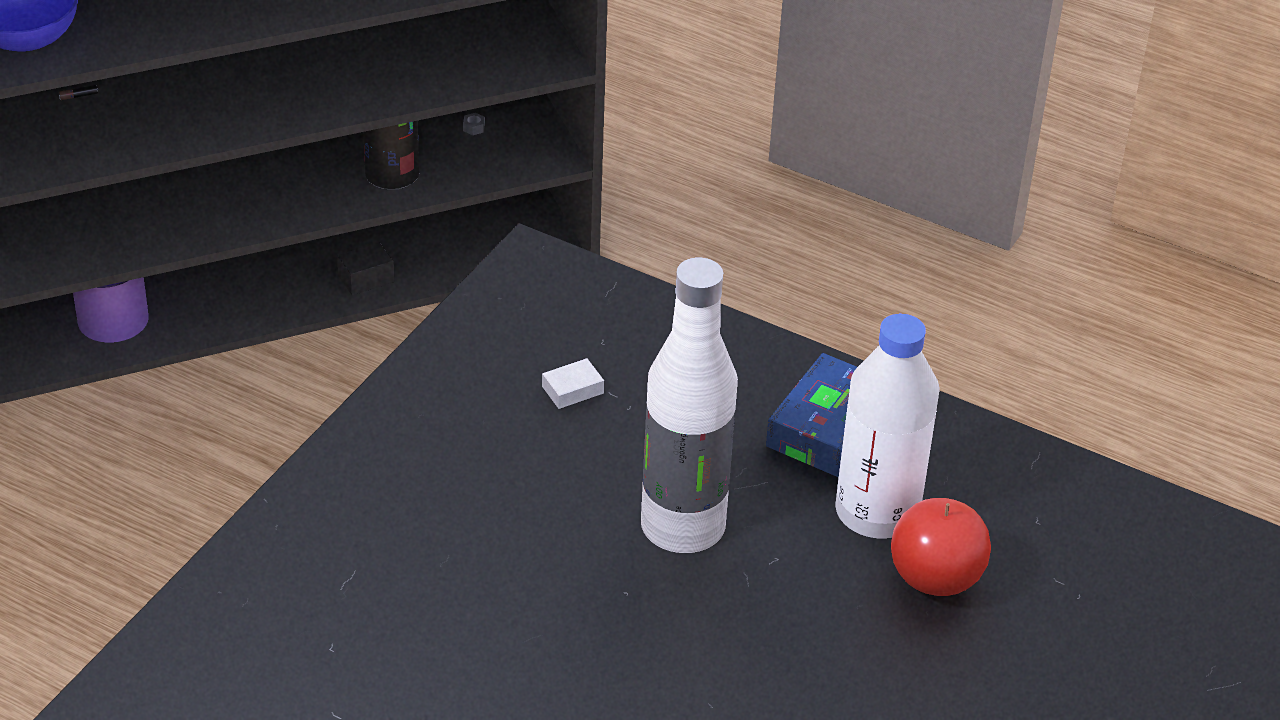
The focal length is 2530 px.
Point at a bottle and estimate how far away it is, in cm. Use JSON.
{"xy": [887, 430], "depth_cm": 170.6}
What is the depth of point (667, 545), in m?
1.758
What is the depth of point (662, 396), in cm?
167.1
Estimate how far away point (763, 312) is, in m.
3.177
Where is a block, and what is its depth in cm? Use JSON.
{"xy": [573, 383], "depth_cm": 186.2}
